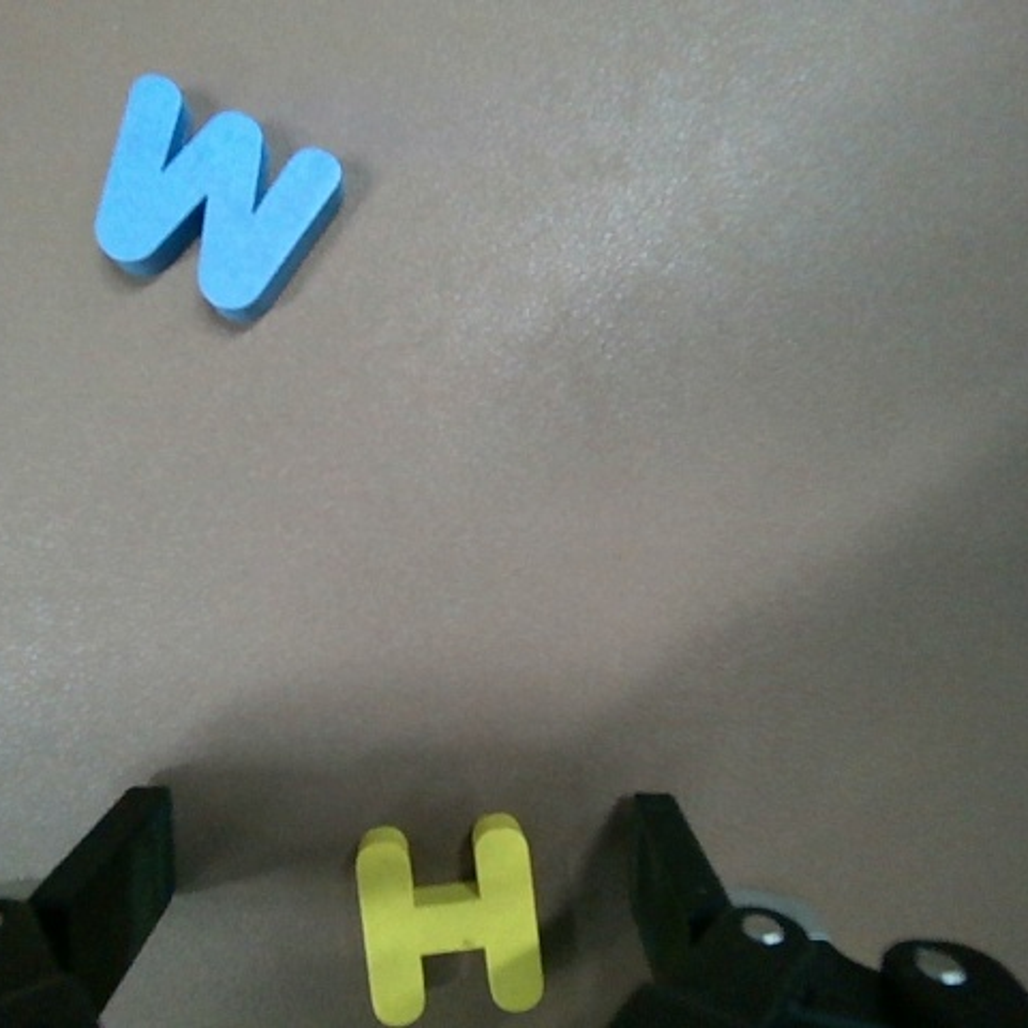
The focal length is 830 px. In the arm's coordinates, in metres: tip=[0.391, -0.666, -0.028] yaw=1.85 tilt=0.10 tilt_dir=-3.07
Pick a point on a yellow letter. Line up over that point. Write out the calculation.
Yellow letter: at (485, 915)
Spot straight below the gripper: (404, 837)
Offset right in the picture ≈ 0.015 m
Offset up in the picture ≈ -0.003 m
Picture right, in the arm's axes = (cos(yaw), sin(yaw)) = (cos(1.85), sin(1.85)) = (-0.276, 0.961)
Picture up, in the arm's axes = (-sin(yaw), cos(yaw)) = (-0.961, -0.276)
Move = offset right × picture right + offset up × picture up = 0.015 × (-0.276, 0.961) + (-0.003) × (-0.961, -0.276) = (-0.001, 0.015) m
New position = tip + move = (0.391, -0.666) + (-0.001, 0.015) = (0.390, -0.651) m
Length of the move = √((-0.001)² + 0.015²) = 0.015 m
Already lined up (within 0.02 m)? 0.015 < 0.02, so yes
